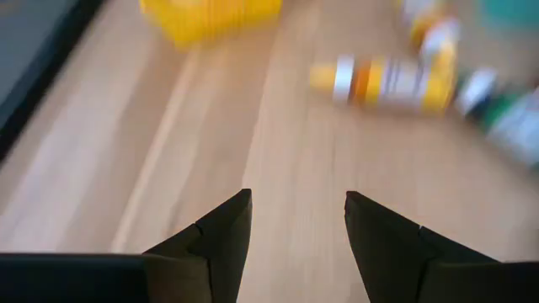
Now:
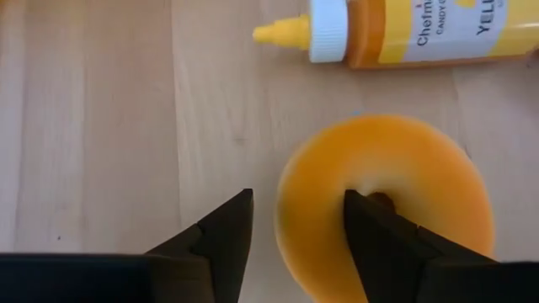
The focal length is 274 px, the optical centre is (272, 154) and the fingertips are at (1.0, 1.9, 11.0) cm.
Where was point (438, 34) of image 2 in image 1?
[393, 94]
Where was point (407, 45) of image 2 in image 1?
[378, 97]
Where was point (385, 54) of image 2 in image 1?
[367, 100]
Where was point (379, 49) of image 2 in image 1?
[364, 97]
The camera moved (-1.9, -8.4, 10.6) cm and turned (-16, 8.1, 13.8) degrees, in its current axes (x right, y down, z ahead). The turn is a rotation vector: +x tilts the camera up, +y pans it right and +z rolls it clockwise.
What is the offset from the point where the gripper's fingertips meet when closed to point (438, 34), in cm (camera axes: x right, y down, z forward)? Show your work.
Same point in image 1: (393, 94)
Lens distortion: small
Corrected for the turn = (393, 94) rotated by (16, -8.1, -13.8) degrees = (333, -14)
Shift in x = 333 - 438 = -105 px
Pixels from centre = 333 - 272 = 61 px
Depth = (focal length * move right - pixels from centre * move ahead) / shift = (274 * (-1.9) - 61 * 10.6) / (-105) = (-520.6 - 646.6) / (-105) = -1167.2 / (-105) = 11.1 cm
Right of the camera = (x - centre x) * depth / focal length = (438 - 272) * 11.1 / 274 = 6.7 cm
Down from the camera = (y - centre y) * depth / focal length = (34 - 154) * 11.1 / 274 = -4.9 cm
Offset = (right, down, depth) - fingertips = (6.7, -4.9, 11.1) - (1.0, 1.9, 11.0) = (5.7, -6.8, 0.1) cm
Between the fingers? no
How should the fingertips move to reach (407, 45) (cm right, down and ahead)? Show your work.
Same point in image 1: (378, 97)
Lens distortion: small
Corrected for the turn = (378, 97) rotated by (16, -8.1, -13.8) degrees = (318, -7)
Shift in x = 318 - 407 = -89 px
Pixels from centre = 318 - 272 = 46 px
Depth = (focal length * move right - pixels from centre * move ahead) / shift = (274 * (-1.9) - 46 * 10.6) / (-89) = (-520.6 - 487.6) / (-89) = -1008.2 / (-89) = 11.3 cm
Right of the camera = (x - centre x) * depth / focal length = (407 - 272) * 11.3 / 274 = 5.6 cm
Down from the camera = (y - centre y) * depth / focal length = (45 - 154) * 11.3 / 274 = -4.5 cm
Offset = (right, down, depth) - fingertips = (5.6, -4.5, 11.3) - (1.0, 1.9, 11.0) = (4.6, -6.4, 0.3) cm
Between the fingers? no
